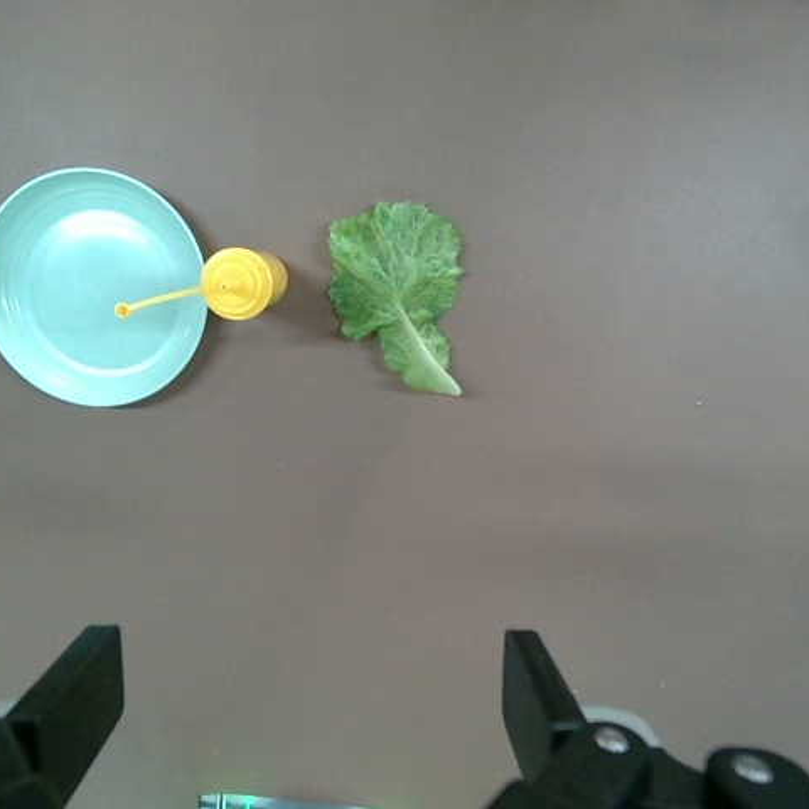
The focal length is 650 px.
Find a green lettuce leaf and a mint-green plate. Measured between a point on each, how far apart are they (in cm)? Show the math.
Green lettuce leaf: at (395, 287), depth: about 54.5 cm
Mint-green plate: at (88, 287), depth: about 56.7 cm
Difference across the image: about 26.6 cm
Depth difference = 56.7 - 54.5 = 2.2 cm
Straight-line distance = sqrt(difference across the image^2 + depth difference^2) = sqrt(26.6^2 + 2.2^2) = 26.7 cm
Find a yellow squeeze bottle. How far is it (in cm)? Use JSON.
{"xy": [241, 280], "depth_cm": 42.0}
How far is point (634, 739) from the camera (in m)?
0.10
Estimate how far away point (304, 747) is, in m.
0.66
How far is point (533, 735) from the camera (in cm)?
12.2
